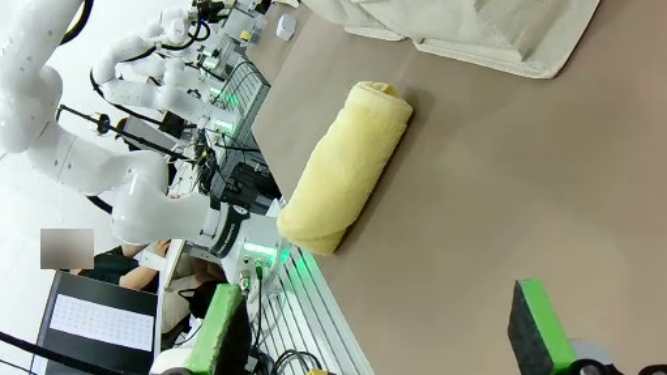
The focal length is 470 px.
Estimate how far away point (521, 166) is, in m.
0.397
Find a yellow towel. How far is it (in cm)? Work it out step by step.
Location: (347, 162)
Edge pixels: (313, 149), (375, 183)
Apparent size = √((375 - 313)² + (183 - 149)²) = 71 px
Physical size ≈ 8.5 cm
Depth = focal length × physical size / apparent size = 470 × 8.5 / 71 = 56.3 cm
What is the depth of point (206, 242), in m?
1.006
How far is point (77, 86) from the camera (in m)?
4.140
